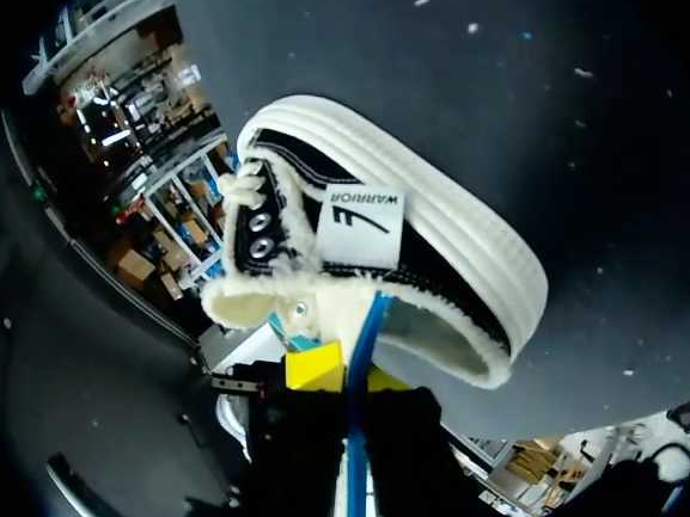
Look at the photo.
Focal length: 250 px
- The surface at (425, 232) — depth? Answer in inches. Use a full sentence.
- The z-distance from the camera to the surface at (425, 232) is 3.8 in.
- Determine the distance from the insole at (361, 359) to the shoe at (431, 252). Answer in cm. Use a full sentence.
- The insole at (361, 359) and the shoe at (431, 252) sit about 5.1 cm from each other.
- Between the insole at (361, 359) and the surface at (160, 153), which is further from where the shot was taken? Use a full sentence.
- Comparing how far the surface at (160, 153) and the insole at (361, 359) are from the camera, the farther is the surface at (160, 153).
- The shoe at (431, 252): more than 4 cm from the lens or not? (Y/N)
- Y
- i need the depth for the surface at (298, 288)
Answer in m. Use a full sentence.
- The depth of the surface at (298, 288) is 0.098 m.
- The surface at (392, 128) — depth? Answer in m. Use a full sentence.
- The camera sees the surface at (392, 128) at a depth of 0.117 m.
